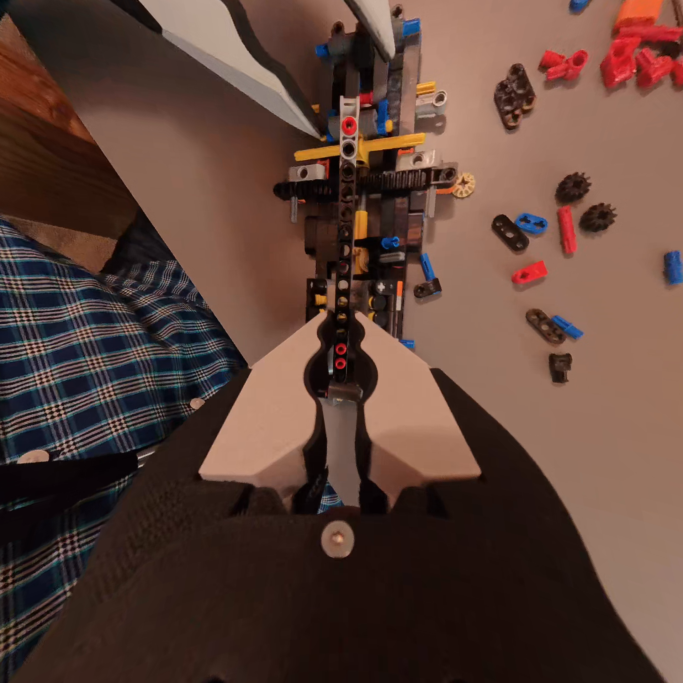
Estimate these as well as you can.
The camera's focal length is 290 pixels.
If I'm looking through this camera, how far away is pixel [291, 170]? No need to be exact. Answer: about 17 cm
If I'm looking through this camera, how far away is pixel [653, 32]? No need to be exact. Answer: about 13 cm
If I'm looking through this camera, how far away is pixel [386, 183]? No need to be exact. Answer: about 15 cm
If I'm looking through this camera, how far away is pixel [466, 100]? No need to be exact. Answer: about 16 cm
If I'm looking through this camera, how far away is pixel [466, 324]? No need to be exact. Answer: about 17 cm
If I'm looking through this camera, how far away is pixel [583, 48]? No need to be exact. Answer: about 14 cm
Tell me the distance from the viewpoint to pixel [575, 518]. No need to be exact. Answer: about 17 cm
